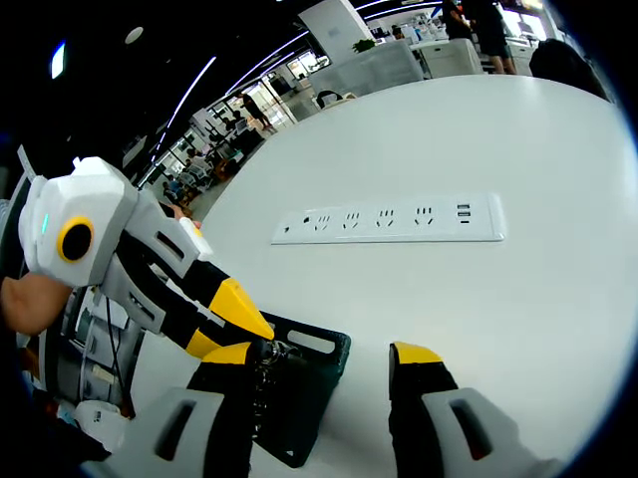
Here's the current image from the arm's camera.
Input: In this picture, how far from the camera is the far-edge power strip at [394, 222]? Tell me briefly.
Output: Maybe 20.9 centimetres.
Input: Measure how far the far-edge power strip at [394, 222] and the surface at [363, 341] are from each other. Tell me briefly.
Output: I get 12.2 centimetres.
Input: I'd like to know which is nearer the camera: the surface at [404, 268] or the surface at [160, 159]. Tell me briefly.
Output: The surface at [404, 268], by the look of it.
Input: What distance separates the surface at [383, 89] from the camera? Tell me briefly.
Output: The camera is 58.3 centimetres from the surface at [383, 89].
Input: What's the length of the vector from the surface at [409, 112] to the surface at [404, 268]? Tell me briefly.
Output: About 36.7 centimetres, straight-line.
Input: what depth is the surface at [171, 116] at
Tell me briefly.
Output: Its depth is about 324.0 centimetres.
